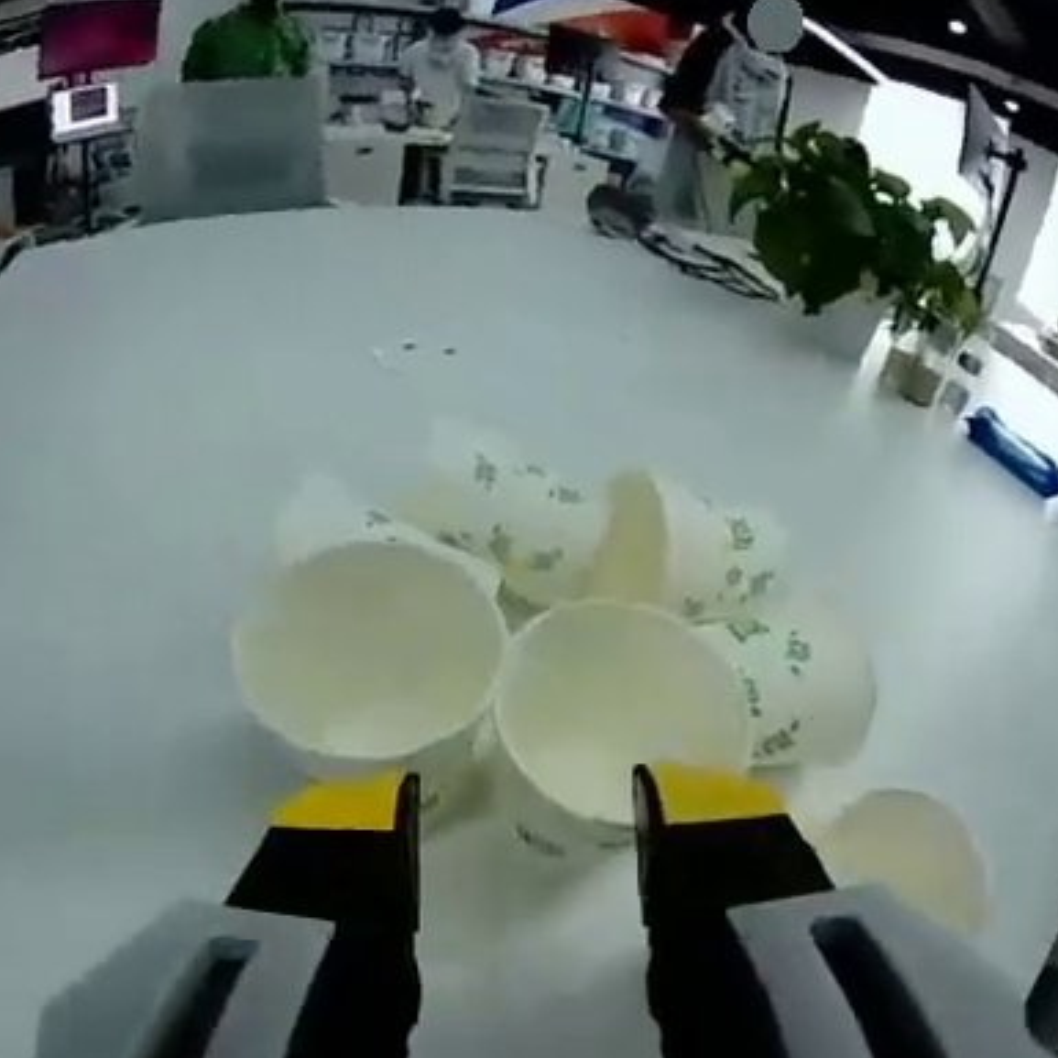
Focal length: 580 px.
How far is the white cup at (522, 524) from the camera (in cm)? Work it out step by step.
Physical size: about 7.7 cm
Edge pixels: (430, 465), (587, 566)
Apparent size = sqrt((587 - 430)^2 + (566 - 465)^2) = 187 px
Depth = focal length * physical size / apparent size = 580 * 7.7 / 187 = 23.9 cm
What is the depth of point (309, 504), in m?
0.204
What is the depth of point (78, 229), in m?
2.718
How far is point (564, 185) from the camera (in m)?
2.818
